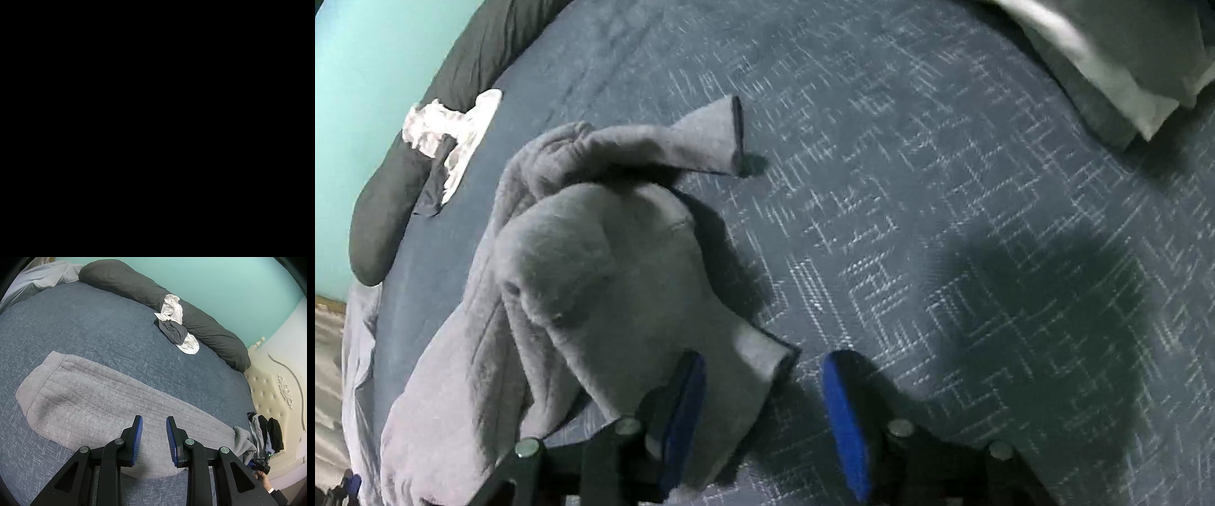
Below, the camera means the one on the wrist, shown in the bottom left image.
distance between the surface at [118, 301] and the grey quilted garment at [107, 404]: 654 millimeters
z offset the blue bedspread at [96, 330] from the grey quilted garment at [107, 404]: 122 millimeters
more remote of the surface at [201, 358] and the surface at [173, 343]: The surface at [201, 358]
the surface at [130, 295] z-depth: 610 millimeters
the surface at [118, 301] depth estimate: 549 millimeters
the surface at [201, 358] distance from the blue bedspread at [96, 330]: 634 millimeters
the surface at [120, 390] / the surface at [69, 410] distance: 121 millimeters
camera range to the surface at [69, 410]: 174 millimeters
